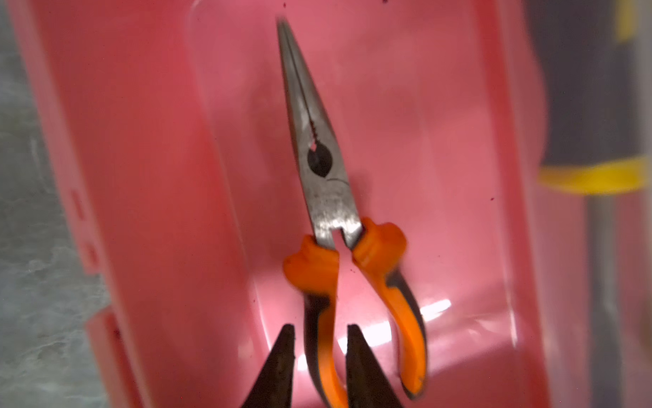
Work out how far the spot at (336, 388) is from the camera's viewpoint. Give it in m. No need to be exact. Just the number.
0.09
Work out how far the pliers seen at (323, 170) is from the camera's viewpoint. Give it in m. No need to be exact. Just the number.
0.09
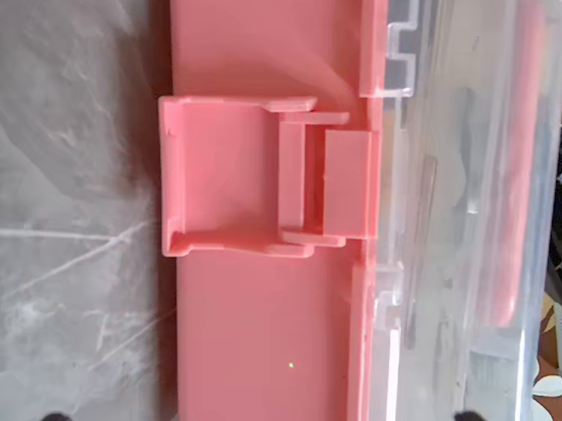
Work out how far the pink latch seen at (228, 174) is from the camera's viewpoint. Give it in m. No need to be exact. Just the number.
0.16
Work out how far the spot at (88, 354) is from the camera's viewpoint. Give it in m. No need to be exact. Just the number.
0.16
